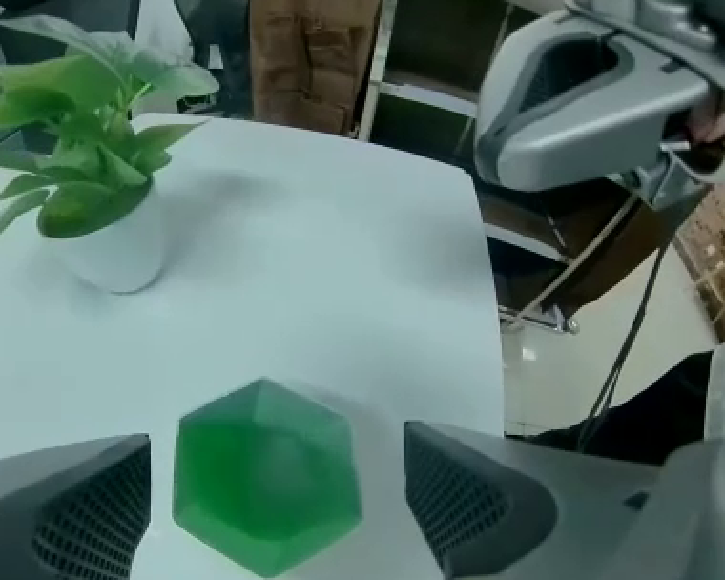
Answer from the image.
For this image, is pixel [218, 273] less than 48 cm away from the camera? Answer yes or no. Yes.
